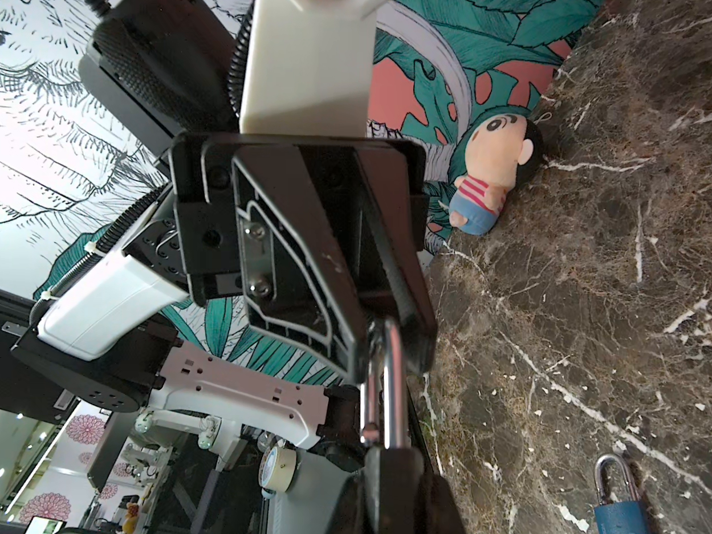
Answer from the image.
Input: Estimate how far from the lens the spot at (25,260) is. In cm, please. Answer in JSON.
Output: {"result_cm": 71.1}
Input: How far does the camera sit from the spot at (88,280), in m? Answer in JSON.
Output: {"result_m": 0.315}
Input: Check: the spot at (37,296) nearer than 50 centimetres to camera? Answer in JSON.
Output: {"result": false}
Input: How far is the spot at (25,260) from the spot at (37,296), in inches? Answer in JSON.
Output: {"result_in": 2.6}
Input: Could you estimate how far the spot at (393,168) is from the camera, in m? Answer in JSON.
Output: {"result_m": 0.135}
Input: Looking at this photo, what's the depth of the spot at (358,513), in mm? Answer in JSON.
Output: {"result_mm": 74}
